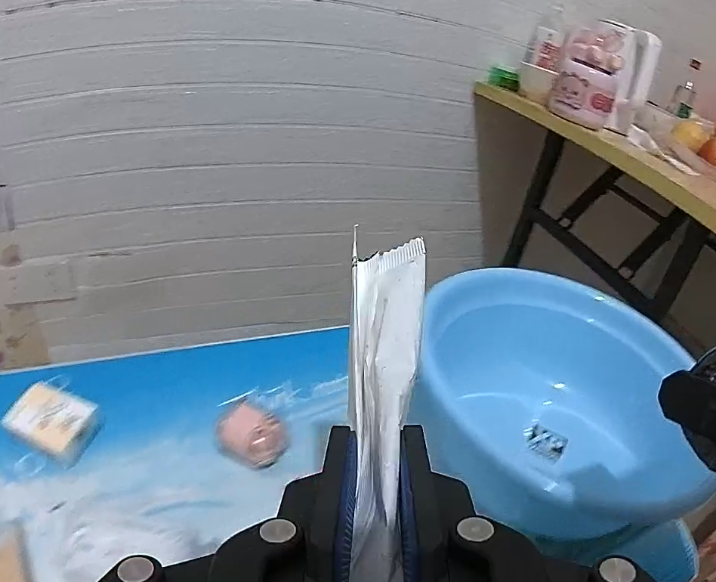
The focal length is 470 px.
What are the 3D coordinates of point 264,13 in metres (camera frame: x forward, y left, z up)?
(0.662, 0.157, 0.459)

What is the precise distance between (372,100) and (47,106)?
58.7cm

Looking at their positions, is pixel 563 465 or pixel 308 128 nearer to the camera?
pixel 563 465

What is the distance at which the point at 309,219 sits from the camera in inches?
36.36

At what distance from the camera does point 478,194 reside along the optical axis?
103.2cm

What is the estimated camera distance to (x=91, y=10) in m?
0.547

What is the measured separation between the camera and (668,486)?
0.252m

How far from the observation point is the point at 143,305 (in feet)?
2.929

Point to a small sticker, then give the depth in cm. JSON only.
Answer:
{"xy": [546, 442], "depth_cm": 34.8}

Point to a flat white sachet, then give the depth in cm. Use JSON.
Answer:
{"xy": [384, 351], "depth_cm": 13.7}

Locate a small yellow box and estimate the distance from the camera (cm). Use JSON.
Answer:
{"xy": [51, 416], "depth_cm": 26.6}

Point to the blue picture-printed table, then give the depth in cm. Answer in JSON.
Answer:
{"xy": [137, 398], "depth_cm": 32.6}

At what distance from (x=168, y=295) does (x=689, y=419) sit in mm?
929

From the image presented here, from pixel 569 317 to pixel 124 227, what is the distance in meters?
0.755

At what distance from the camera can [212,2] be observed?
621 millimetres

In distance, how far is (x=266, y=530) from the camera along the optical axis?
0.075 meters

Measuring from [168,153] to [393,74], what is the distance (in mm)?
431

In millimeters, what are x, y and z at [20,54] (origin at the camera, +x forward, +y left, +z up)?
(533, 548, 393)

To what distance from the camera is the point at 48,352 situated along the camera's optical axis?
0.858 meters

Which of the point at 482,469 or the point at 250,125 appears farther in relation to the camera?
the point at 250,125

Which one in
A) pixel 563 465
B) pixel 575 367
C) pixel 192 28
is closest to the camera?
pixel 563 465
